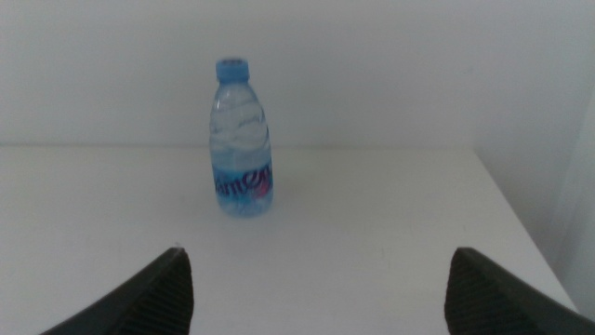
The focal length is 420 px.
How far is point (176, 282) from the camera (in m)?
0.104
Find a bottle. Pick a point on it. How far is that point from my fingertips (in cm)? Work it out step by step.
Where the fingertips would meet: at (320, 278), depth: about 11.9 cm
Bottle: at (238, 142), depth: about 42.9 cm
Ahead = object depth - fingertip depth = 42.9 - 11.9 = 31.0 cm
Right of the fingertips: about -6.7 cm
Down from the fingertips: about -5.6 cm
Straight-line distance = sqrt(ahead^2 + right^2 + down^2) = sqrt(31.0^2 + (-6.7)^2 + (-5.6)^2) = 32.2 cm
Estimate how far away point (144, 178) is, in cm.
55.9
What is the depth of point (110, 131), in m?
0.650
